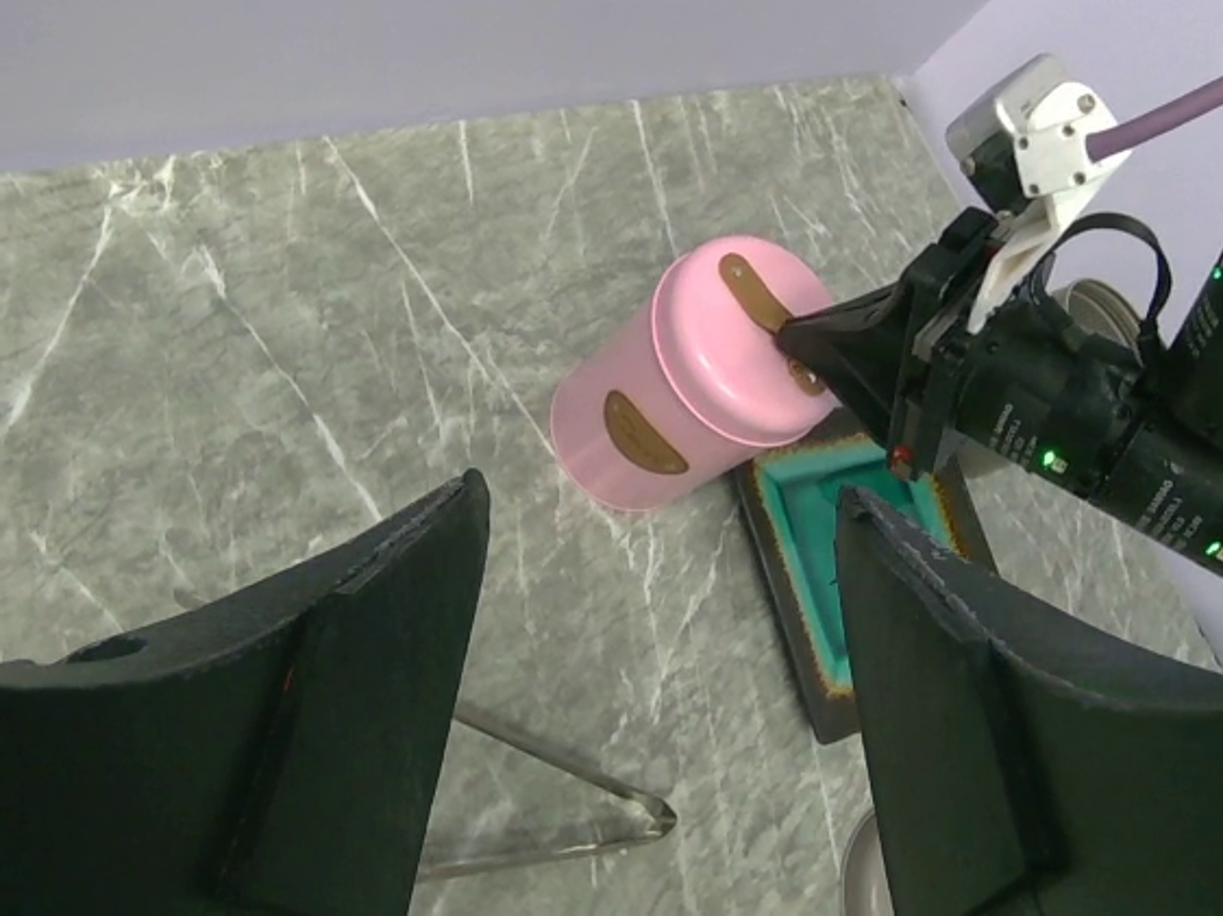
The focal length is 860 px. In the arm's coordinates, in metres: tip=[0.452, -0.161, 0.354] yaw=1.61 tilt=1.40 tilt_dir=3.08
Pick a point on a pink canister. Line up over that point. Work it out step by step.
Pink canister: at (688, 392)
Going straight down, the gripper lands at: (338, 715)
Gap right in the image ≈ 0.107 m
Gap up in the image ≈ 0.137 m
Image right, in the arm's axes = (cos(yaw), sin(yaw)) = (cos(1.61), sin(1.61)) = (-0.039, 0.999)
Image up, in the arm's axes = (-sin(yaw), cos(yaw)) = (-0.999, -0.039)
Move = gap right × image right + gap up × image up = 0.107 × (-0.039, 0.999) + 0.137 × (-0.999, -0.039) = (-0.141, 0.102) m
New position = tip + move = (0.452, -0.161) + (-0.141, 0.102) = (0.311, -0.059) m
Distance to move = √((-0.141)² + 0.102²) = 0.174 m
Lined up already (within 0.02 m)? 0.174 ≥ 0.02, so no
